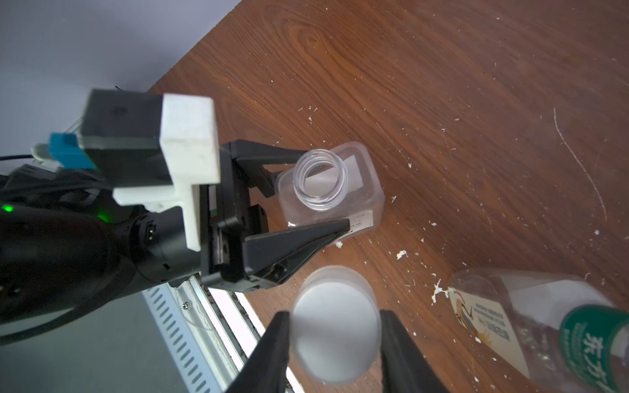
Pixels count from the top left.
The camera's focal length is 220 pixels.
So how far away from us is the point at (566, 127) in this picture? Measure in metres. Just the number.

0.293

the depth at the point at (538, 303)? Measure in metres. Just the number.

0.139

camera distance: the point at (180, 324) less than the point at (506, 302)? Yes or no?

no

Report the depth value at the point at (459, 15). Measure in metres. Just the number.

0.357

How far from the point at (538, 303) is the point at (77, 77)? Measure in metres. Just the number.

0.680

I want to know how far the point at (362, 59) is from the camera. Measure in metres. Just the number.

0.365

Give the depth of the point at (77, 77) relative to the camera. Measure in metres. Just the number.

0.391

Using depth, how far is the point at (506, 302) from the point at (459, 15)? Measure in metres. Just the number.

0.411

